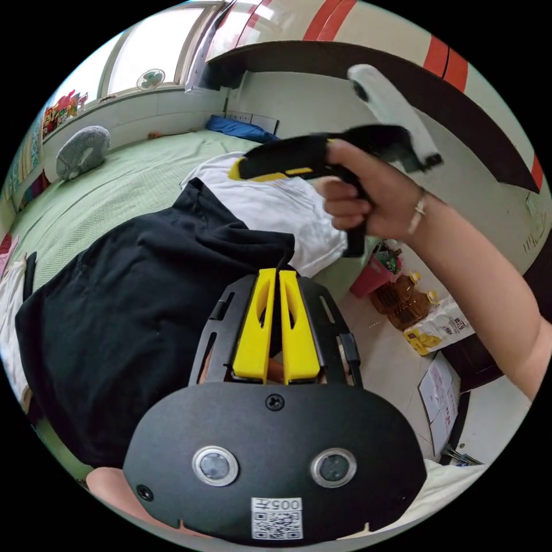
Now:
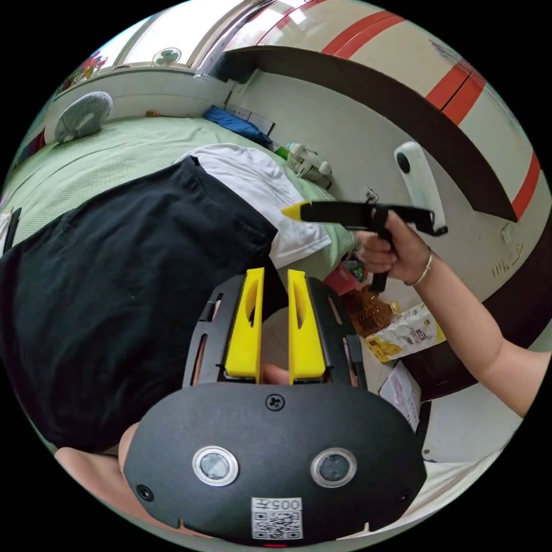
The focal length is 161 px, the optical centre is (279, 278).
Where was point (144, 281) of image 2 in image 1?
[166, 316]
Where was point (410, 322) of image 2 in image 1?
[449, 311]
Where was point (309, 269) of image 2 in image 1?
[337, 272]
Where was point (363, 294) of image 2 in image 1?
[398, 286]
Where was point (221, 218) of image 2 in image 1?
[235, 239]
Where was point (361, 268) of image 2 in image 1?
[394, 259]
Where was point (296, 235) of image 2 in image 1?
[320, 240]
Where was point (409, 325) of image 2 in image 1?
[448, 315]
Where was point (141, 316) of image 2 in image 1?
[169, 352]
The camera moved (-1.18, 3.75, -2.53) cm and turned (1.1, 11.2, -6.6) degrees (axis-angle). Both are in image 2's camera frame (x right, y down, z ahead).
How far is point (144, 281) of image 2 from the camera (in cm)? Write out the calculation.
Same point in image 1: (166, 316)
Lens distortion: too large to triangulate
Estimated depth ≈ 20.4 cm
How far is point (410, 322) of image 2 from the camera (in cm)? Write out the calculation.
Same point in image 1: (449, 311)
Lens distortion: too large to triangulate
Estimated depth ≈ 101.5 cm
